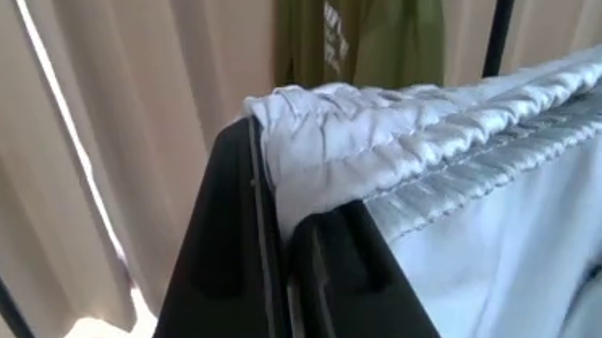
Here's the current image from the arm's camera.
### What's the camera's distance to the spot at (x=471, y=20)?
Approximately 98.0 cm.

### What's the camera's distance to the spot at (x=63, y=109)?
Approximately 68.8 cm.

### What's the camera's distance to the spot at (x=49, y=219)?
Approximately 77.5 cm.

